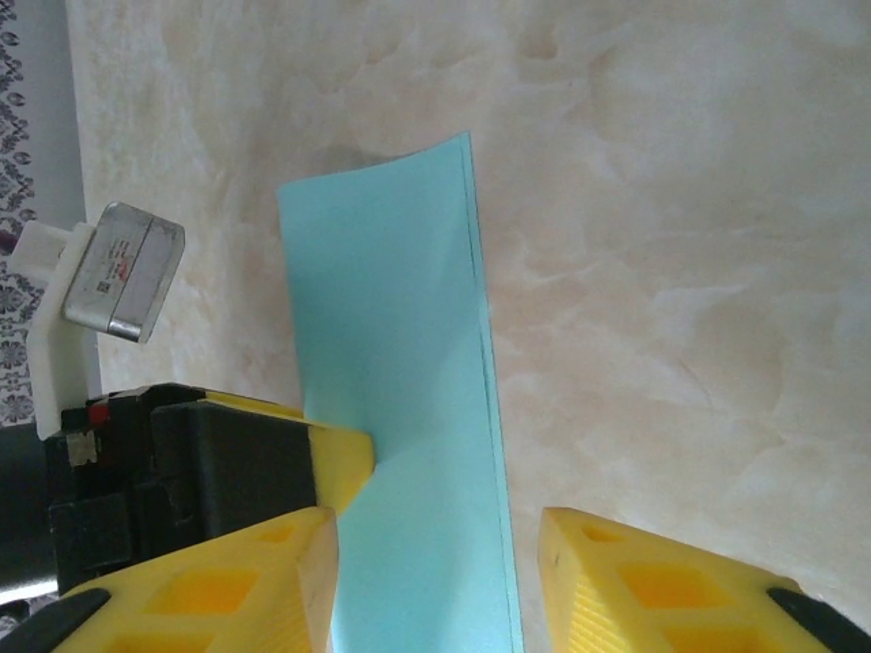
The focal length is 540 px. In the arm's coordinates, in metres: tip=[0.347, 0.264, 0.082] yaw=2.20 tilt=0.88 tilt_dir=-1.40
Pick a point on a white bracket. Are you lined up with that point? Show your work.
White bracket: pixel (56, 343)
Spot straight below the gripper: (635, 445)
Error right in the picture ≈ -0.135 m
Error up in the picture ≈ 0.025 m
Picture right, in the arm's axes = (cos(yaw), sin(yaw)) = (cos(2.20), sin(2.20)) = (-0.589, 0.808)
Picture up, in the arm's axes = (-sin(yaw), cos(yaw)) = (-0.808, -0.589)
Move = error right × picture right + error up × picture up = -0.135 × (-0.589, 0.808) + 0.025 × (-0.808, -0.589) = (0.059, -0.124) m
New position = tip + move = (0.347, 0.264) + (0.059, -0.124) = (0.406, 0.140) m
Distance to move = √(0.059² + (-0.124)²) = 0.137 m
Lined up (within 0.02 m)? 0.137 ≥ 0.02, so no
